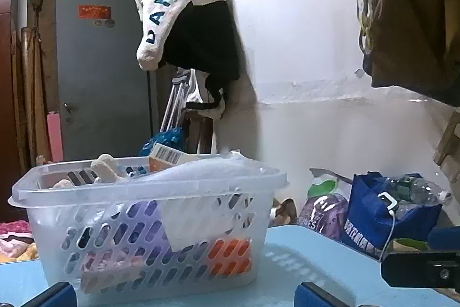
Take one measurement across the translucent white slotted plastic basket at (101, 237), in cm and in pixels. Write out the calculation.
Physical size ≈ 24.3 cm
Edge pixels: (33, 231), (265, 237)
Size in the image = sqrt((265 - 33)^2 + (237 - 231)^2) = 232 px
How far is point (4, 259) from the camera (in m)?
1.015
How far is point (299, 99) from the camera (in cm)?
119.5
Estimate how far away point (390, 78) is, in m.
0.599
